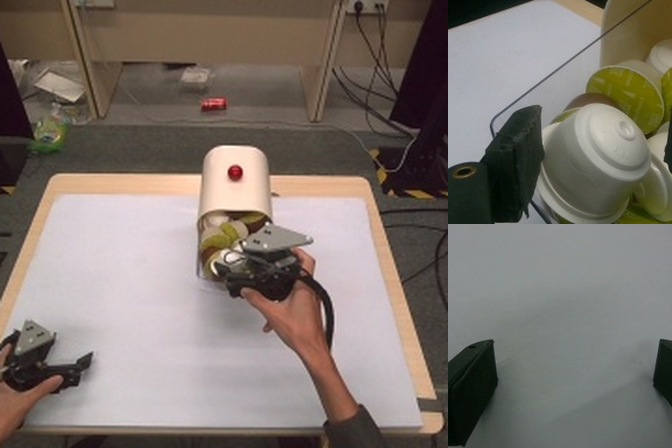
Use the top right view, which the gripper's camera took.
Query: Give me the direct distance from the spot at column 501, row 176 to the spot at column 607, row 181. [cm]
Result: 3.4 centimetres
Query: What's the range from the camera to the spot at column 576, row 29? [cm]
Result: 45.8 centimetres
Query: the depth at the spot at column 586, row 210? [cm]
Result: 9.0 centimetres
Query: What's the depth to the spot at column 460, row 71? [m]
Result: 0.380 metres
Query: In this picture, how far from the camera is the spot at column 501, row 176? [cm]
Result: 7.1 centimetres
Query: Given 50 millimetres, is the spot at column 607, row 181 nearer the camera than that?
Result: no
